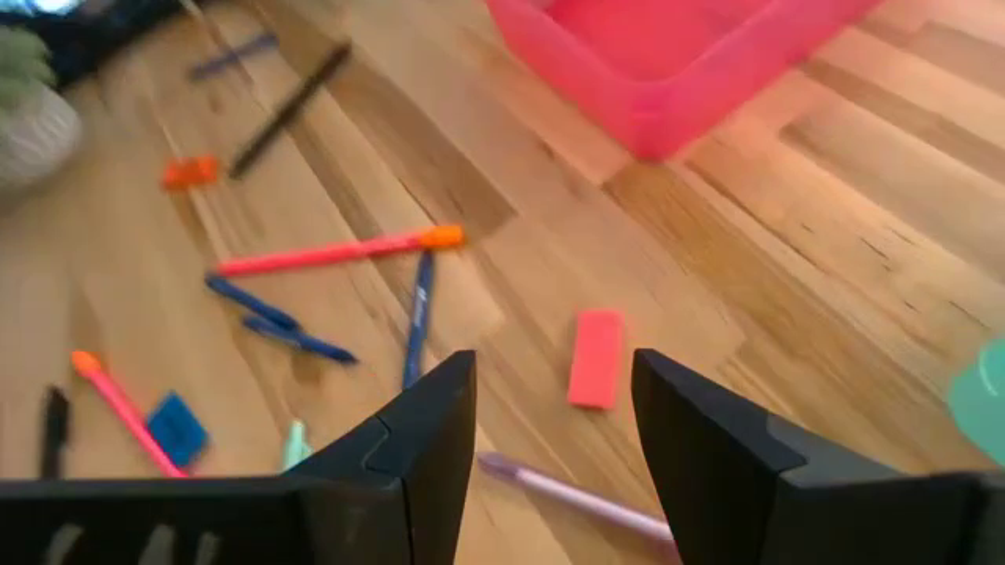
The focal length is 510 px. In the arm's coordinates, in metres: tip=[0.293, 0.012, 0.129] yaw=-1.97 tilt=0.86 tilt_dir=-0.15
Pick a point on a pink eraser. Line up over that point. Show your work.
Pink eraser: pixel (602, 322)
Going straight down, the gripper lands at: (624, 458)
Error right in the image ≈ -0.005 m
Error up in the image ≈ 0.068 m
Image right, in the arm's axes = (cos(yaw), sin(yaw)) = (cos(-1.97), sin(-1.97)) = (-0.389, -0.921)
Image up, in the arm's axes = (-sin(yaw), cos(yaw)) = (0.921, -0.389)
Move = error right × image right + error up × image up = -0.005 × (-0.389, -0.921) + 0.068 × (0.921, -0.389) = (0.065, -0.022) m
Target = tip + move = (0.293, 0.012) + (0.065, -0.022) = (0.358, -0.010) m
Distance to move = √(0.065² + (-0.022)²) = 0.069 m
Lined up before the move (within 0.02 m)? 0.069 ≥ 0.02, so no
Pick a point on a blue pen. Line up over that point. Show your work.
Blue pen: pixel (424, 280)
Going straight down, the gripper lands at: (624, 458)
Error right in the image ≈ -0.105 m
Error up in the image ≈ 0.103 m
Image right, in the arm's axes = (cos(yaw), sin(yaw)) = (cos(-1.97), sin(-1.97)) = (-0.389, -0.921)
Image up, in the arm's axes = (-sin(yaw), cos(yaw)) = (0.921, -0.389)
Move = error right × image right + error up × image up = -0.105 × (-0.389, -0.921) + 0.103 × (0.921, -0.389) = (0.136, 0.057) m
Target = tip + move = (0.293, 0.012) + (0.136, 0.057) = (0.429, 0.069) m
Distance to move = √(0.136² + 0.057²) = 0.147 m
Lined up before the move (within 0.02 m)? 0.147 ≥ 0.02, so no
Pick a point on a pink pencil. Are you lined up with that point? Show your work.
Pink pencil: pixel (445, 236)
Going straight down, the gripper lands at: (624, 458)
Error right in the image ≈ -0.092 m
Error up in the image ≈ 0.129 m
Image right, in the arm's axes = (cos(yaw), sin(yaw)) = (cos(-1.97), sin(-1.97)) = (-0.389, -0.921)
Image up, in the arm's axes = (-sin(yaw), cos(yaw)) = (0.921, -0.389)
Move = error right × image right + error up × image up = -0.092 × (-0.389, -0.921) + 0.129 × (0.921, -0.389) = (0.155, 0.035) m
Target = tip + move = (0.293, 0.012) + (0.155, 0.035) = (0.448, 0.047) m
Distance to move = √(0.155² + 0.035²) = 0.159 m
Lined up (within 0.02 m)? 0.159 ≥ 0.02, so no
